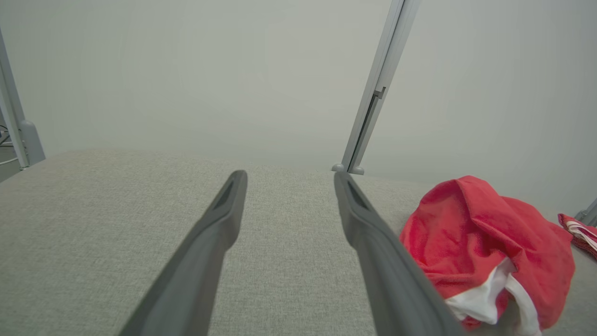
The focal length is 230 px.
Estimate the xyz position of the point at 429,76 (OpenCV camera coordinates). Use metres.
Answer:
(0.371, -0.258, 0.638)

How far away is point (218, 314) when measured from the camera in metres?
0.188

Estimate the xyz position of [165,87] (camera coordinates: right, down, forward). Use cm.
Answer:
(-36.8, -22.2, 62.5)

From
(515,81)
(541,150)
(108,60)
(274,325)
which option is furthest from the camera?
(541,150)

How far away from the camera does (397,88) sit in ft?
2.139

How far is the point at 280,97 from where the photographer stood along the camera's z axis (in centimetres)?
65.0

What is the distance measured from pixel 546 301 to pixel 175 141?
807 millimetres

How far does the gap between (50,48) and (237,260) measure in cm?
79.1

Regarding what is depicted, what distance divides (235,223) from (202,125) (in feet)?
2.198

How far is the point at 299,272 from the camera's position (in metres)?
0.233

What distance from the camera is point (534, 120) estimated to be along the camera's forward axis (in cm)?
70.7

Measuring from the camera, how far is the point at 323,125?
697 mm

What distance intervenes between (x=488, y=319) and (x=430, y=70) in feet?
2.086

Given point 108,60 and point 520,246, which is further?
point 108,60

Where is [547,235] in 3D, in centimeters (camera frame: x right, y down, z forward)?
(24.6, 6.7, 21.7)

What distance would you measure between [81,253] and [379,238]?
0.901 ft

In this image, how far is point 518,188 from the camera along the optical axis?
0.840 metres

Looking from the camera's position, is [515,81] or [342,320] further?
[515,81]

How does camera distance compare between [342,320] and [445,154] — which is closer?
[342,320]

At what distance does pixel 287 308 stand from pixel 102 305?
148 millimetres

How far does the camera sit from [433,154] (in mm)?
761

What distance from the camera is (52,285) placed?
0.593 feet

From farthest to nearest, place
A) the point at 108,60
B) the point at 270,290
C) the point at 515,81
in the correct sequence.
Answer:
the point at 515,81, the point at 108,60, the point at 270,290
